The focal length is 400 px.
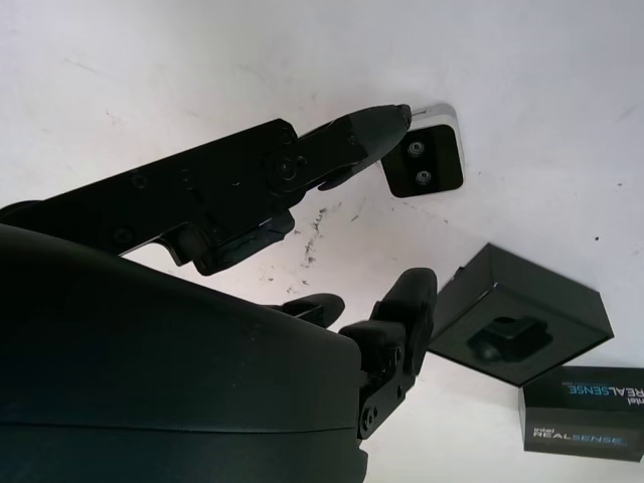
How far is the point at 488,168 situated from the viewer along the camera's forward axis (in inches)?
8.87

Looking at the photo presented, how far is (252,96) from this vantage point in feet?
0.743

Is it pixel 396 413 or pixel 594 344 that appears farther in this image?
pixel 396 413

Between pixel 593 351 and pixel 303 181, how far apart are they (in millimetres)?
324

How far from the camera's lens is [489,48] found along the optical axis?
0.183 m

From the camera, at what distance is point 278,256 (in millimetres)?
318

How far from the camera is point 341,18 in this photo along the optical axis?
189 mm

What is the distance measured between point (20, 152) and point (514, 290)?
0.371 meters

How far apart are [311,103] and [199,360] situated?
18.7 cm

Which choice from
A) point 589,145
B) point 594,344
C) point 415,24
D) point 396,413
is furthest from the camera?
point 396,413

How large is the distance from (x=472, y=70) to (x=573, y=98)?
5.0cm

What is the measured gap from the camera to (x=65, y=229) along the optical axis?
69 millimetres

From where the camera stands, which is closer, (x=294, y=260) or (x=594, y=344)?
(x=594, y=344)

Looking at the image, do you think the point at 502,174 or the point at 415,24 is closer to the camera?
the point at 415,24

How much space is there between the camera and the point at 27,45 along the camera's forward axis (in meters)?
0.237

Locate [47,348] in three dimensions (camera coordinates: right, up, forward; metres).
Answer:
(-0.033, -0.013, 0.046)

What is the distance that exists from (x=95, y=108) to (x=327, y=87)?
0.523 feet

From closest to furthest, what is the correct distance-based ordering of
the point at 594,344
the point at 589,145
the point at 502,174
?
the point at 589,145, the point at 502,174, the point at 594,344

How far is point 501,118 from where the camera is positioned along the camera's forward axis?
0.204 m

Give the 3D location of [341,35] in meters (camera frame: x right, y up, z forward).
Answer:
(0.006, 0.102, 0.194)

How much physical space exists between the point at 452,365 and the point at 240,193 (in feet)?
1.116

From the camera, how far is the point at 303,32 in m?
0.197

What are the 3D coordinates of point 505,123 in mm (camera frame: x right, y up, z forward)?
(92, 62, 205)
